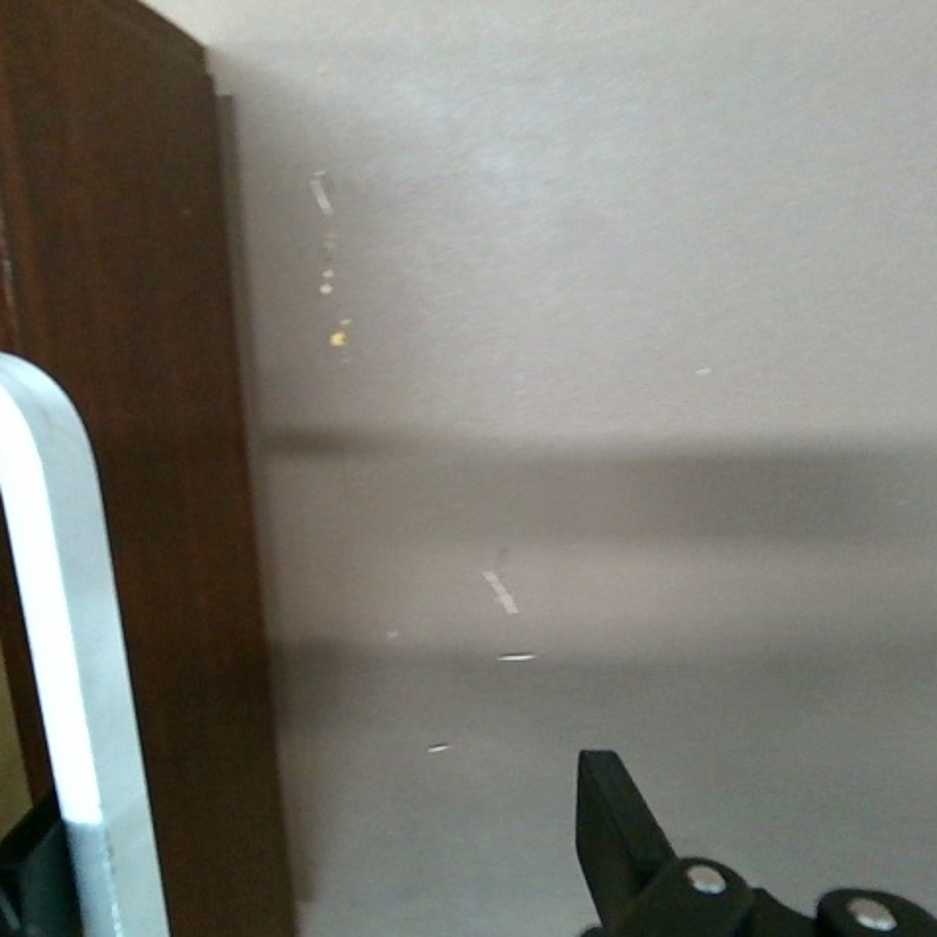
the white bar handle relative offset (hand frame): 4.5 cm left / 7.6 cm up / 4.7 cm back
